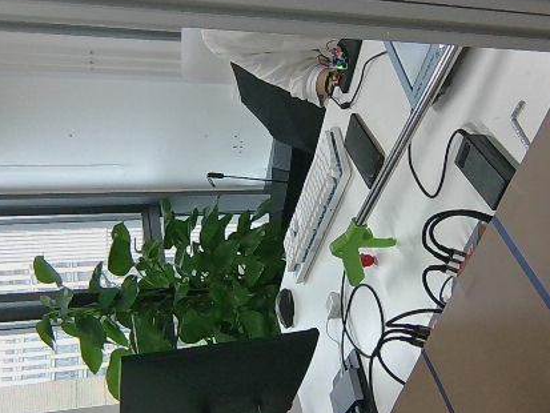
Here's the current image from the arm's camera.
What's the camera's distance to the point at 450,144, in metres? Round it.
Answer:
0.85
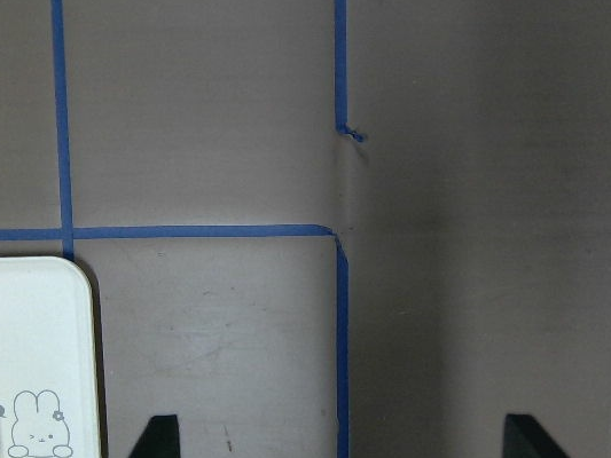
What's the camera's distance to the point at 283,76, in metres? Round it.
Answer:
0.45
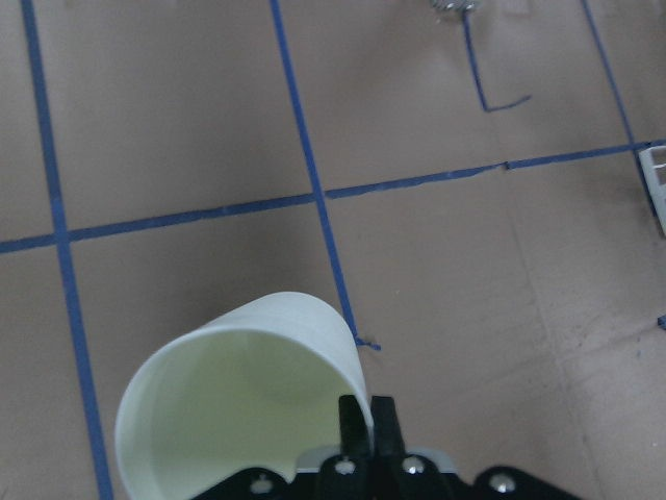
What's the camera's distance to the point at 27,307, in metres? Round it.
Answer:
0.39
